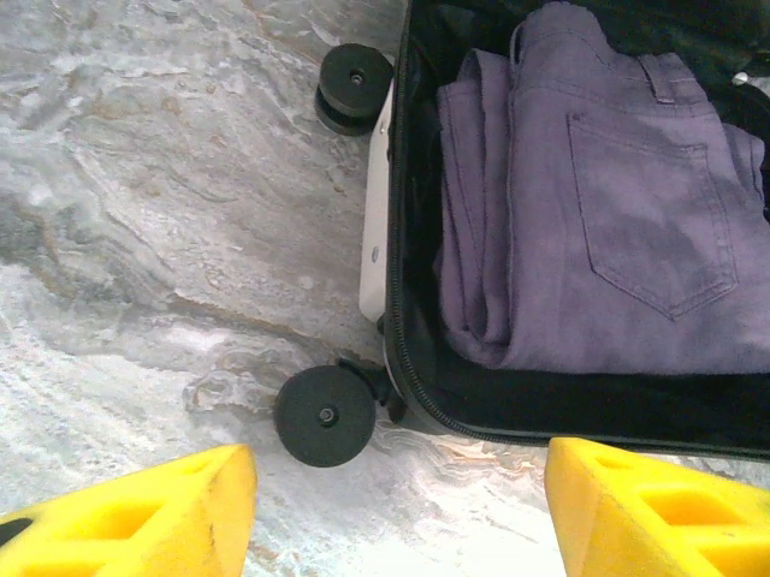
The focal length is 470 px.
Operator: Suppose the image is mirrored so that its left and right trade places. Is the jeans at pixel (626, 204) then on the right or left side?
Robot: left
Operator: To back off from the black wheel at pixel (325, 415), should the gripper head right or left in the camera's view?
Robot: right
